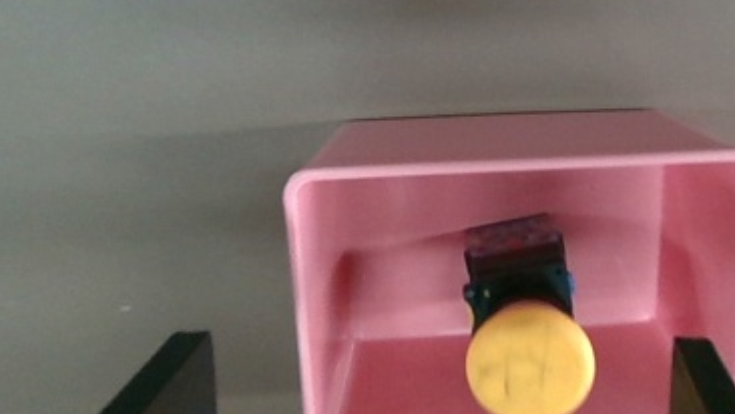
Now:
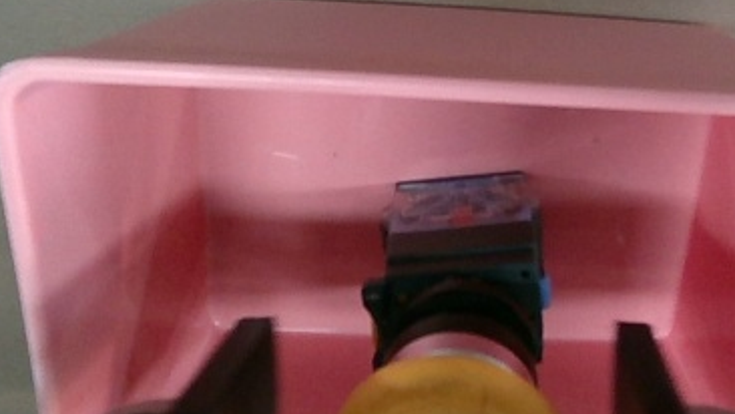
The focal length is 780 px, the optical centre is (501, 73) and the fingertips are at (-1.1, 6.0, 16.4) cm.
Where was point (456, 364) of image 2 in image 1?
[530, 312]
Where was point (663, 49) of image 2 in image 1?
[624, 129]
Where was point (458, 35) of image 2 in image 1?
[507, 133]
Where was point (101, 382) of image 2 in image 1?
[321, 374]
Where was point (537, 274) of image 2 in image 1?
[565, 272]
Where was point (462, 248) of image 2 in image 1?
[519, 260]
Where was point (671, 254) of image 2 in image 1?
[648, 261]
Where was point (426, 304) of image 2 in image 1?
[503, 293]
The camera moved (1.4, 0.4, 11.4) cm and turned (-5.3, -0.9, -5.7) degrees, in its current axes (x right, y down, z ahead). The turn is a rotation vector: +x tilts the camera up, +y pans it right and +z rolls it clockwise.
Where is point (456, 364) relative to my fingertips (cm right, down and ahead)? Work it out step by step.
In image 1: (530, 312)
Lens distortion: small
With the camera's turn undone = (530, 312) rotated by (5.3, 0.9, 5.7) degrees = (522, 237)
Disparity in y = 237 − 364 = -127 px
Pixels from centre = 237 − 73 = 164 px
Depth = (focal length × move down − pixels from centre × move ahead) / disparity = (780 × 0.4 − 164 × 11.4) / (-127) = (312 − 1869.6) / (-127) = -1557.6 / (-127) = 12.3 cm
Right of the camera = (x − centre x) × depth / focal length = (456 − 501) × 12.3 / 780 = -0.7 cm
Down from the camera = (y − centre y) × depth / focal length = (364 − 73) × 12.3 / 780 = 4.6 cm
Offset = (right, down, depth) − fingertips = (-0.7, 4.6, 12.3) − (-1.1, 6.0, 16.4) = (0.4, -1.4, -4.1) cm
Between the fingers? no
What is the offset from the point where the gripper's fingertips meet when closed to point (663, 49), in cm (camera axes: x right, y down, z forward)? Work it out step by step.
In image 1: (624, 129)
Lens distortion: small, but the point shifts too little to triangulate reliably
Estimated depth ≈ 15.5 cm
Right of the camera = (x − centre x) × depth / focal length = (663 − 501) × 15.5 / 780 = 3.2 cm
Down from the camera = (y − centre y) × depth / focal length = (49 − 73) × 15.5 / 780 = -0.5 cm
Offset = (right, down, depth) − fingertips = (3.2, -0.5, 15.5) − (-1.1, 6.0, 16.4) = (4.3, -6.5, -0.9) cm
Between the fingers? no
